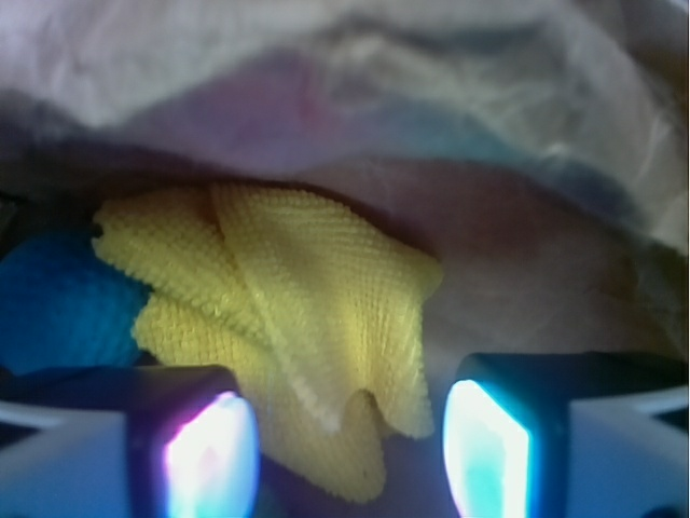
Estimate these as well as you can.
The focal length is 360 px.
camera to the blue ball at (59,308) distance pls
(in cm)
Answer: 7.6 cm
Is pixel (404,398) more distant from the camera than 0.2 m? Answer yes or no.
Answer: no
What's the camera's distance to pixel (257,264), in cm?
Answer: 7.1 cm
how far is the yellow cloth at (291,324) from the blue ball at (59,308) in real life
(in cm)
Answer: 5.4 cm
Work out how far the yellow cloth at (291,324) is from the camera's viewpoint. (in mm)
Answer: 67 mm
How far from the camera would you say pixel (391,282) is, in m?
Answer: 0.080 m
